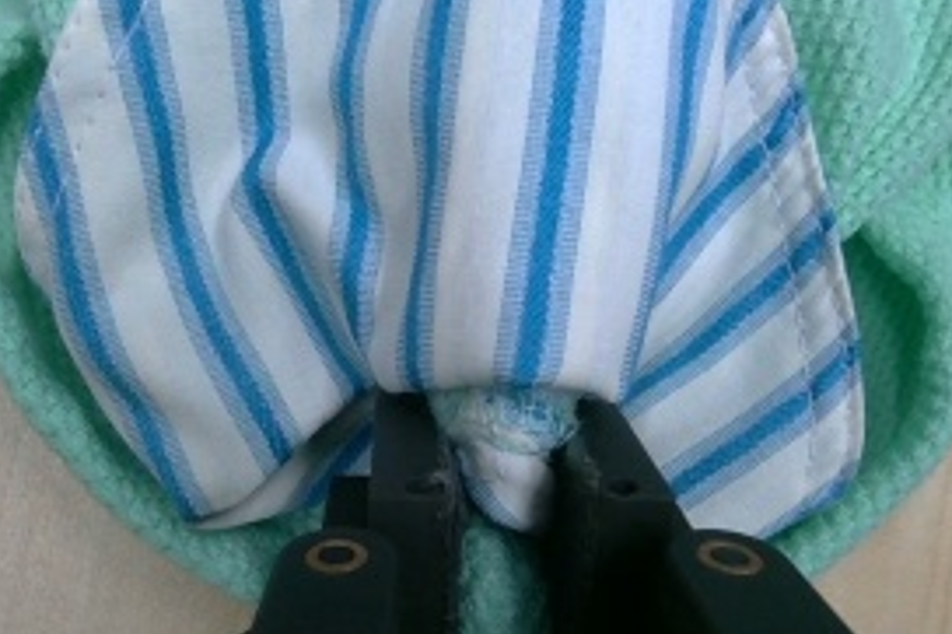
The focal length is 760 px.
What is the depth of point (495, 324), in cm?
7.8
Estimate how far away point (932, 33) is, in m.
0.091
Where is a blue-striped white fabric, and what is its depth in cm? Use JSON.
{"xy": [411, 180], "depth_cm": 7.9}
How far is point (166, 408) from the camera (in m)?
0.084
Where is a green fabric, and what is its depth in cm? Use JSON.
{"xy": [918, 36], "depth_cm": 9.1}
